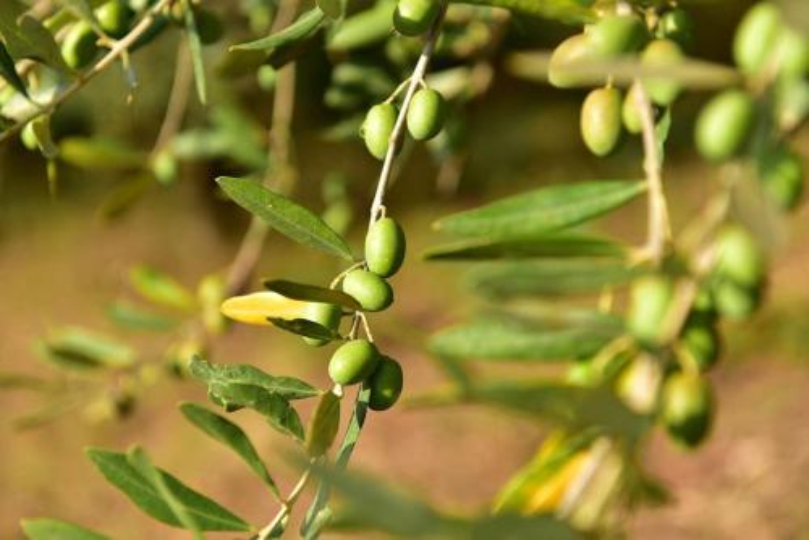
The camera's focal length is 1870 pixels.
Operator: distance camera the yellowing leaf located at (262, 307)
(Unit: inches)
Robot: approx. 19.1 inches
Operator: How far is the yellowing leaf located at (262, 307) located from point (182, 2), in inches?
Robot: approx. 4.3 inches
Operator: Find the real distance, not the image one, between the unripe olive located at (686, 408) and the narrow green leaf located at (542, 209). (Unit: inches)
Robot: approx. 2.8 inches
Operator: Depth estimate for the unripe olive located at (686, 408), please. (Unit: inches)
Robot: approx. 19.7 inches
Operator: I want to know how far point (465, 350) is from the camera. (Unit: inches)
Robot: approx. 21.8 inches
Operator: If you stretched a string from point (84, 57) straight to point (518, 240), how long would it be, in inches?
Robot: approx. 5.3 inches
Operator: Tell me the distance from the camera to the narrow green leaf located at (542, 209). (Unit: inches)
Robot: approx. 20.8 inches
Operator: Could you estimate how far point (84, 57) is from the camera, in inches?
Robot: approx. 21.1 inches
